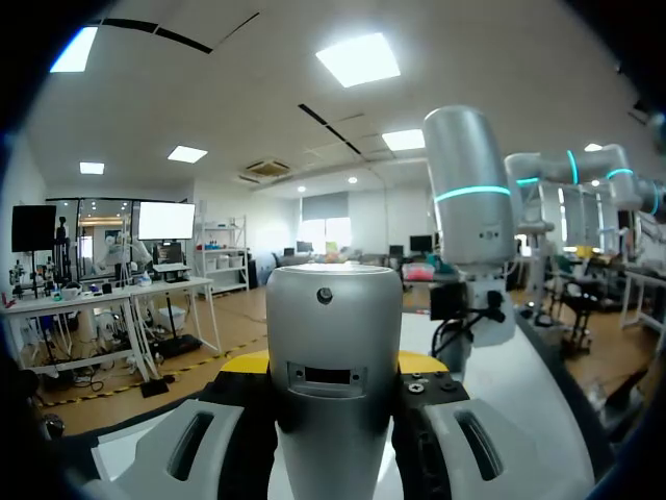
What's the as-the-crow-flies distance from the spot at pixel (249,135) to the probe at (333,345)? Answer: 3.40m
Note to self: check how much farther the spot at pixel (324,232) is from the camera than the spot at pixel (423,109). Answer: 3.59m
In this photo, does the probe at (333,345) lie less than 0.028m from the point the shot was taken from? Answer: no
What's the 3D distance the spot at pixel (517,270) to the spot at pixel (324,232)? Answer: 4.84m
